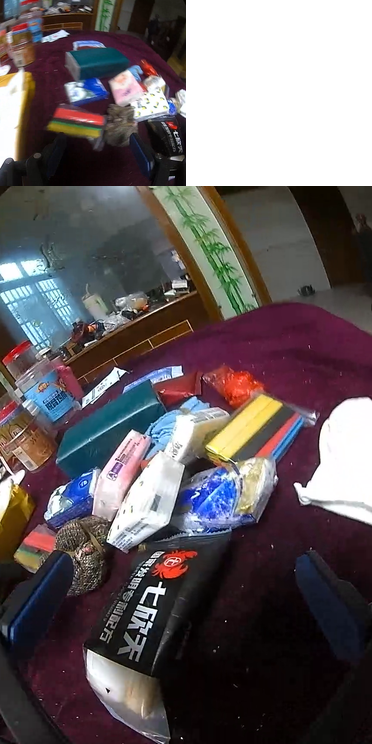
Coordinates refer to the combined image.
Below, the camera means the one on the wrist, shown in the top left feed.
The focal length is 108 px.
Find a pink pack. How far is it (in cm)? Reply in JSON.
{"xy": [125, 87], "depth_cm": 20.5}
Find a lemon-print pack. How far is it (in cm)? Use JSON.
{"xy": [151, 105], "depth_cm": 18.4}
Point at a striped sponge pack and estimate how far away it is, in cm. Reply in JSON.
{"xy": [76, 122], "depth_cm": 16.7}
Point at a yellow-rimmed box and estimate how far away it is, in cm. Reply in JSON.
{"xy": [28, 82], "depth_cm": 18.1}
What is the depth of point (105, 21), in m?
1.02
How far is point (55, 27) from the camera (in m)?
0.83
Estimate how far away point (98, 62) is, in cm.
22.4
